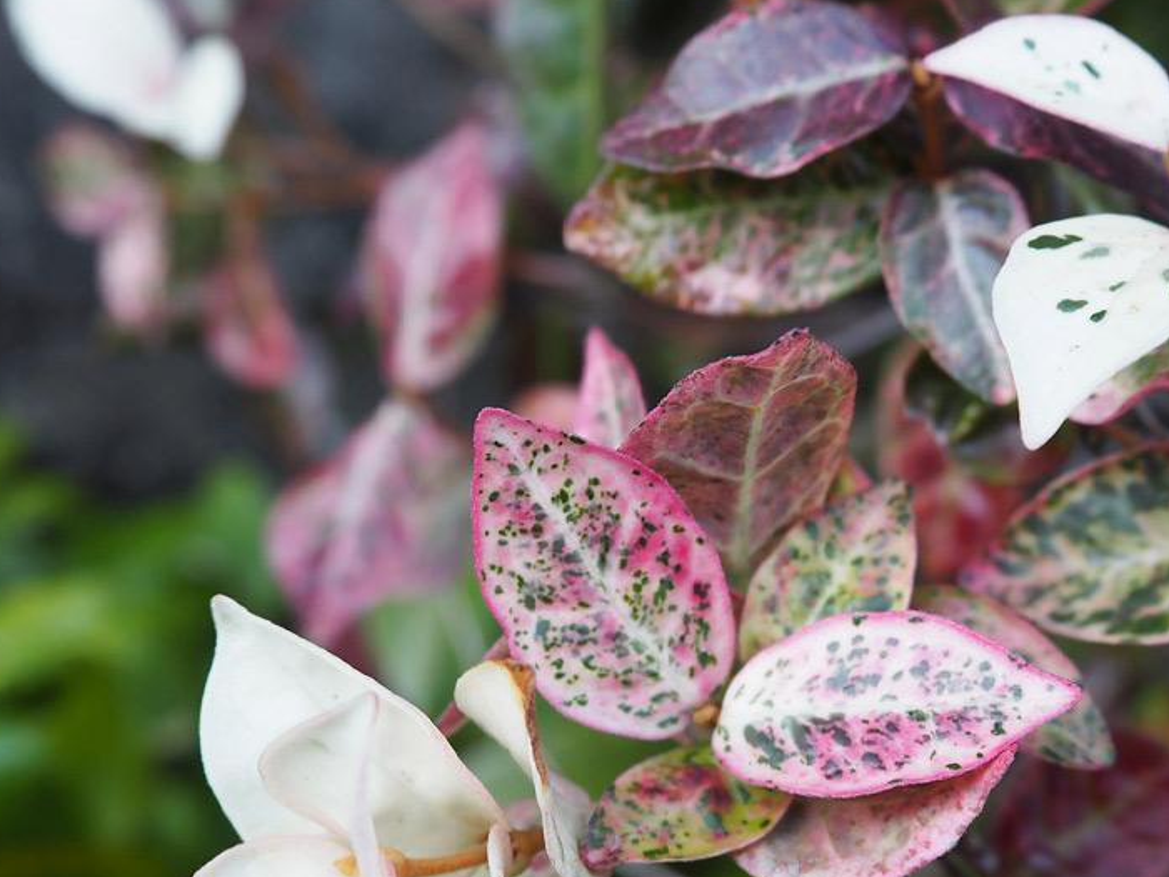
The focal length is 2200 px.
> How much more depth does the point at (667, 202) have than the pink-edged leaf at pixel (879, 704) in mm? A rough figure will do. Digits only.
38
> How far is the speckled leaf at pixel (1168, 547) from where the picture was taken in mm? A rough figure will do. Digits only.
213
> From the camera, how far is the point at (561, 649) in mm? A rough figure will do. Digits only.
201
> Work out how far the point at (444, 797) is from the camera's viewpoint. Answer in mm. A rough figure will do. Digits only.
195
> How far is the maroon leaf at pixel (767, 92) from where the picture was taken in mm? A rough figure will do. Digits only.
218
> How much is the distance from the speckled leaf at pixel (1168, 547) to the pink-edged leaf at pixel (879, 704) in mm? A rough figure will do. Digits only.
41
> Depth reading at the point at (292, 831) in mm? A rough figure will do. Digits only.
199
